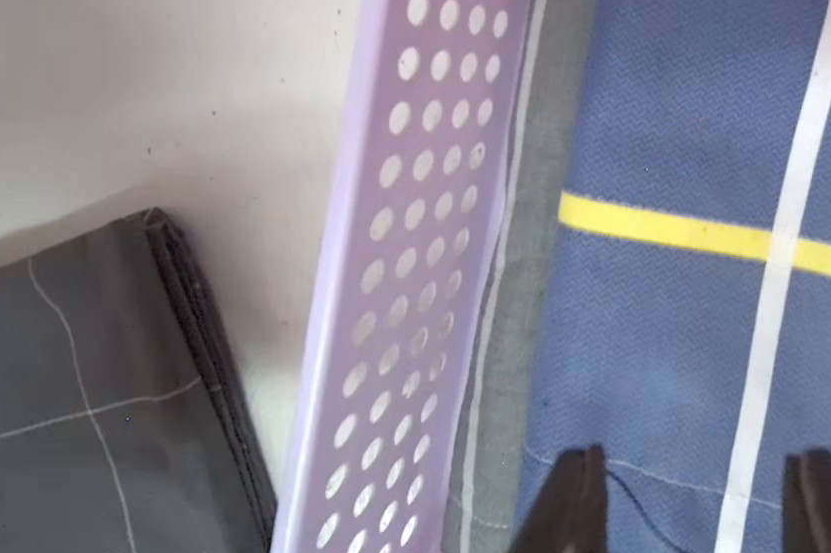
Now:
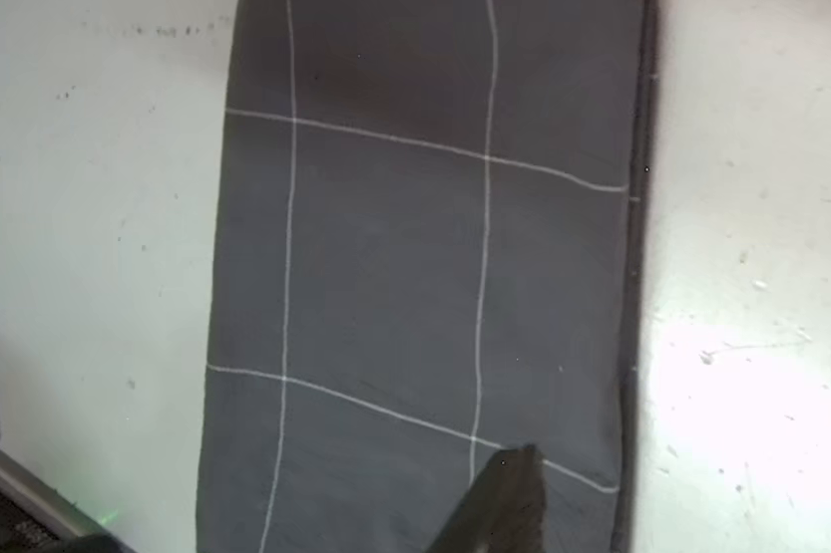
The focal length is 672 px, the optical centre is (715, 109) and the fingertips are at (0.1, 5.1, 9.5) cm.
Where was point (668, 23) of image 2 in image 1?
[195, 241]
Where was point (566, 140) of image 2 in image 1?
[138, 372]
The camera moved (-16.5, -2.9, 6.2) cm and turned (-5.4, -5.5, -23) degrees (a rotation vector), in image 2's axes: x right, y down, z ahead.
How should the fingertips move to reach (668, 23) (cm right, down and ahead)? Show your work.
Same point in image 1: (195, 241)
Lens distortion: small
Corrected for the turn = (195, 241) rotated by (5.4, 5.5, 23) degrees = (293, -15)
Parallax in x = 293 - 668 = -375 px
Pixels from centre = 293 - 715 = -422 px
Depth = (focal length × move right - pixels from centre × move ahead) / parallax = (672 × (-16.5) - (-422) × 6.2) / (-375) = (-11088 - (-2616.4)) / (-375) = -8471.6 / (-375) = 22.6 cm
Right of the camera ≈ -1.6 cm
Down from the camera ≈ -2.7 cm
Offset = (right, down, depth) - fingertips = (-1.6, -2.7, 22.6) - (0.1, 5.1, 9.5) = (-1.7, -7.8, 13.1) cm
Would closing now pinch that exact spot? no
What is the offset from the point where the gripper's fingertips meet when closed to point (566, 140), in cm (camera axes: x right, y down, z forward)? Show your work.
Same point in image 1: (138, 372)
Lens distortion: small
Corrected for the turn = (138, 372) rotated by (5.4, 5.5, 23) degrees = (210, 77)
Parallax in x = 210 - 566 = -356 px
Pixels from centre = 210 - 715 = -505 px
Depth = (focal length × move right - pixels from centre × move ahead) / parallax = (672 × (-16.5) - (-505) × 6.2) / (-356) = (-11088 - (-3131)) / (-356) = -7957 / (-356) = 22.4 cm
Right of the camera = (x - centre x) × depth / focal length = (566 - 715) × 22.4 / 672 = -5.0 cm
Down from the camera = (y - centre y) × depth / focal length = (140 - 109) × 22.4 / 672 = 1.0 cm
Offset = (right, down, depth) - fingertips = (-5.0, 1.0, 22.4) - (0.1, 5.1, 9.5) = (-5.1, -4.1, 12.9) cm
Would closing now pinch that exact spot? no
